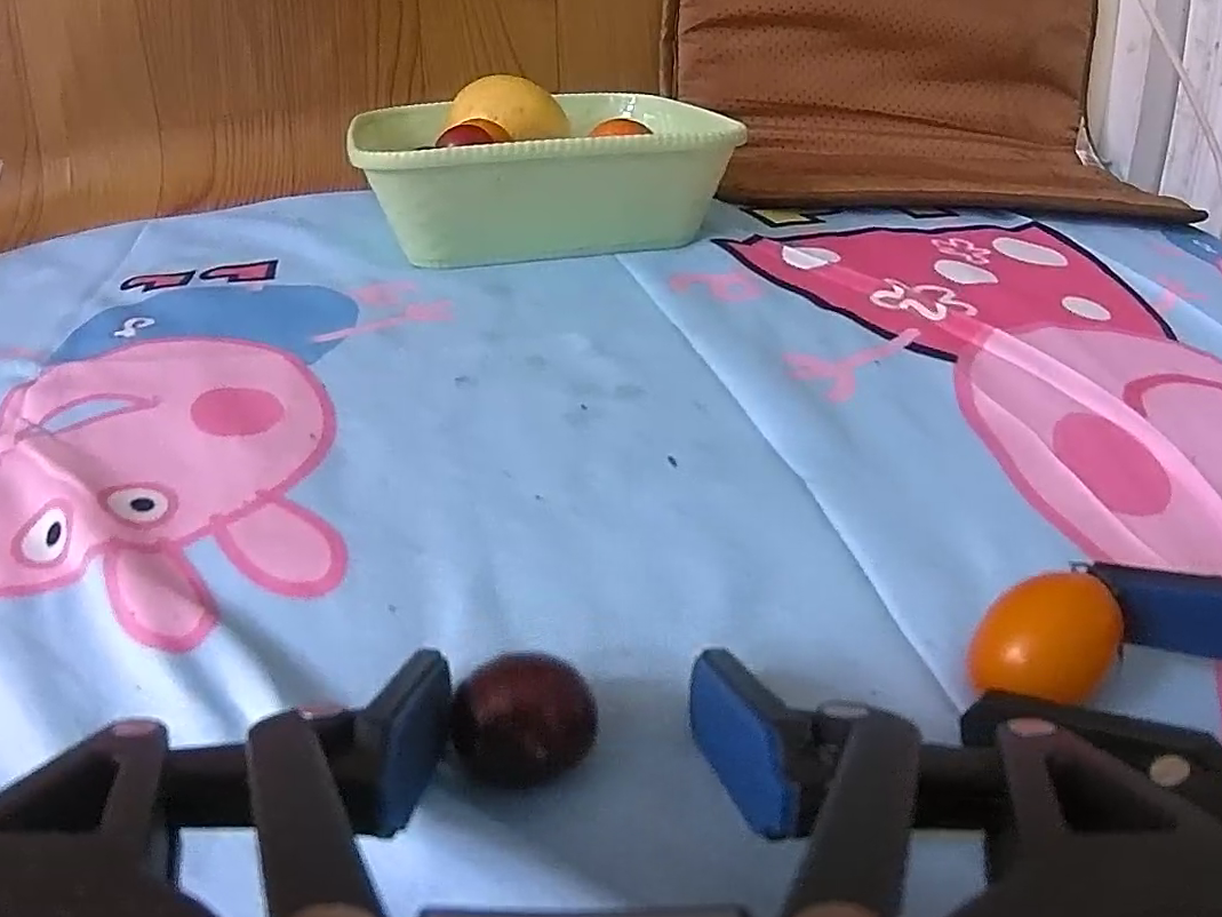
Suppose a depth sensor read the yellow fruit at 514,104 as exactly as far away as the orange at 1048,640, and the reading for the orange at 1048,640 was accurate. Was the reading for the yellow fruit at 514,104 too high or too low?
too low
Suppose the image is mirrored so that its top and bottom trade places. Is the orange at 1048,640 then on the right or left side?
right
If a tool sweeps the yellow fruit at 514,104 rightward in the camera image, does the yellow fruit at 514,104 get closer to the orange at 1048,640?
yes
